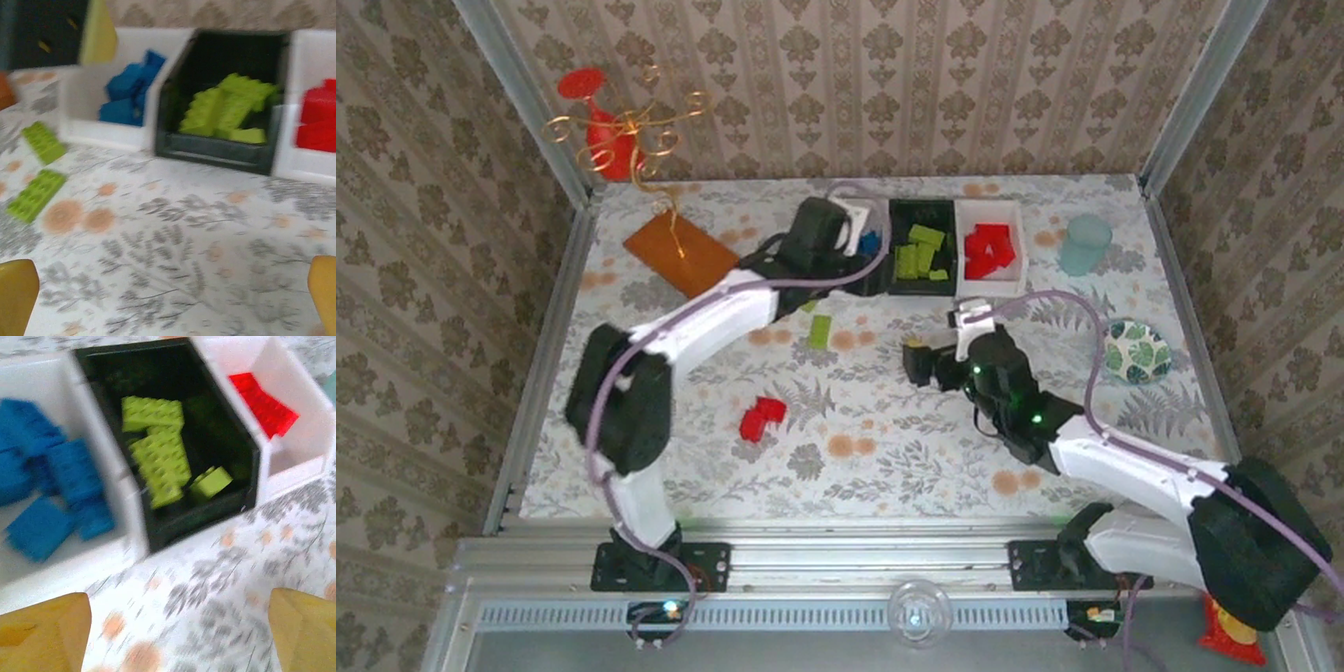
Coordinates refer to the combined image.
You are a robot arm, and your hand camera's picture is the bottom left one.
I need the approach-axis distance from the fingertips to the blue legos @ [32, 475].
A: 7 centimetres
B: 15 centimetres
B: 15 centimetres
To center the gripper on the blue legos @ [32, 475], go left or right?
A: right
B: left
B: left
